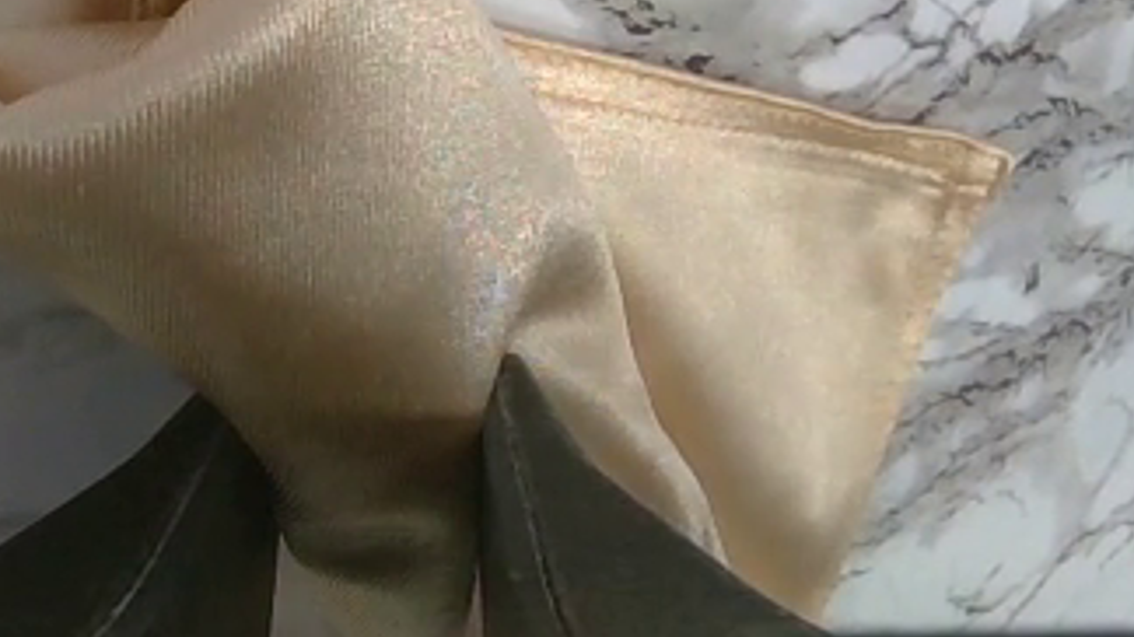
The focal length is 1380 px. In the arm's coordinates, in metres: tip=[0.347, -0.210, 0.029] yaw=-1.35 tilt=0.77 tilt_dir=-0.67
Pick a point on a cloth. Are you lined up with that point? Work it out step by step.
Cloth: at (222, 92)
Spot straight below the gripper: (378, 385)
Error right in the image ≈ -0.022 m
Error up in the image ≈ 0.042 m
Image right, in the arm's axes = (cos(yaw), sin(yaw)) = (cos(-1.35), sin(-1.35)) = (0.219, -0.976)
Image up, in the arm's axes = (-sin(yaw), cos(yaw)) = (0.976, 0.219)
Move = error right * image right + error up * image up = -0.022 * (0.219, -0.976) + 0.042 * (0.976, 0.219) = (0.036, 0.031) m
Target = tip + move = (0.347, -0.210) + (0.036, 0.031) = (0.383, -0.179) m
Length of the move = sqrt(0.036^2 + 0.031^2) = 0.048 m
Lined up (within 0.02 m)? 0.048 >= 0.02, so no
